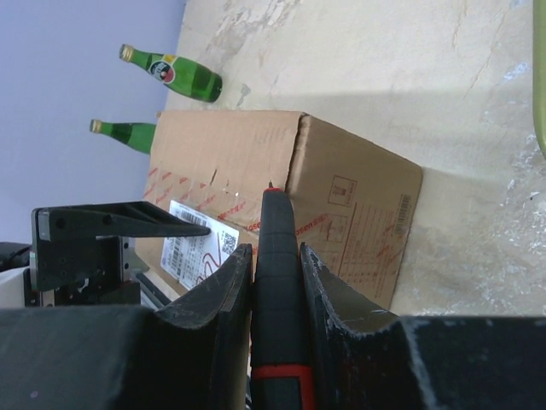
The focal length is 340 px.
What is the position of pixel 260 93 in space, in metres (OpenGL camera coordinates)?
(-0.033, 0.201, -0.577)

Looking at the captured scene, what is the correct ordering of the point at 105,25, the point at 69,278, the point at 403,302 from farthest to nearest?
the point at 105,25
the point at 403,302
the point at 69,278

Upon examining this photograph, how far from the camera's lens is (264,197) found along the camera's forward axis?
0.584 feet

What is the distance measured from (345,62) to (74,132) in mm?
649

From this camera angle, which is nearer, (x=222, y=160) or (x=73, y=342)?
(x=73, y=342)

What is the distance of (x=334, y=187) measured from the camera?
0.837 ft

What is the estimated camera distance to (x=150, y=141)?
0.718 m

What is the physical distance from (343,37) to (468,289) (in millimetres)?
352

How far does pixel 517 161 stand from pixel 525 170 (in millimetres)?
10

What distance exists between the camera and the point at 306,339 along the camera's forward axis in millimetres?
101

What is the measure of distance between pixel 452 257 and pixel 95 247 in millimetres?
327

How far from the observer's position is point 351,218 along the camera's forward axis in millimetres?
275

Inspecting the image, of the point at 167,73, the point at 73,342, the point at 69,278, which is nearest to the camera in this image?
the point at 73,342

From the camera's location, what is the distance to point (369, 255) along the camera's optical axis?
12.00 inches

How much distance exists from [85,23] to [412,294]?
0.862 meters

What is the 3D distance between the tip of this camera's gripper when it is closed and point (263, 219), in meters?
0.016

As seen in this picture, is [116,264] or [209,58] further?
[209,58]

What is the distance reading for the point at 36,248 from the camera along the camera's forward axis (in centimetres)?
23.6

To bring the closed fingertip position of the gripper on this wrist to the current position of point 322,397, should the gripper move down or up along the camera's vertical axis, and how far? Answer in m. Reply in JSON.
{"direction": "down", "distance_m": 0.029}

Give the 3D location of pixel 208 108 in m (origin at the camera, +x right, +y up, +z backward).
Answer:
(-0.149, 0.214, -0.701)

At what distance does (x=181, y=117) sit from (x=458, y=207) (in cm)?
30.1

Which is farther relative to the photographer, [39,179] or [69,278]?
[39,179]

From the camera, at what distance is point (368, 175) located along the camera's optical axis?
282mm

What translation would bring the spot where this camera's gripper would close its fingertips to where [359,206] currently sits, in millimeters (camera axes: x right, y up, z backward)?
(68, 21, -130)

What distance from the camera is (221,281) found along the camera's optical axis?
98 millimetres

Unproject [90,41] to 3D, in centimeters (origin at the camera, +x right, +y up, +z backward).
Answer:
(-43.1, 38.5, -75.7)

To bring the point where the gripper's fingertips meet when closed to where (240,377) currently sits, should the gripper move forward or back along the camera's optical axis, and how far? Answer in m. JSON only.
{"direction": "back", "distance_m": 0.055}
